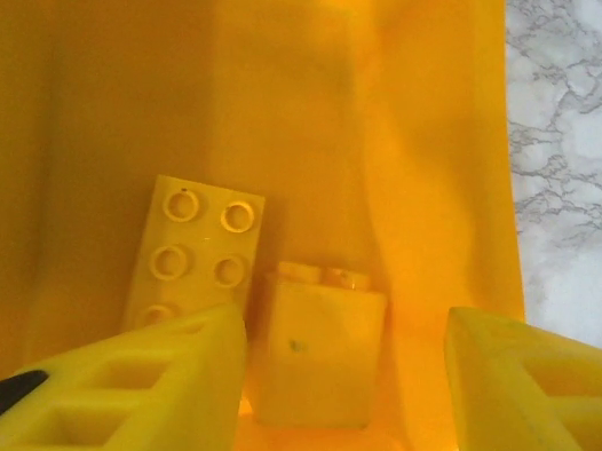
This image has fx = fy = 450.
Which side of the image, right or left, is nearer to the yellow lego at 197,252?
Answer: left
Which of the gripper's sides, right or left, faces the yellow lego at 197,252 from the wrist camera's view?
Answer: left
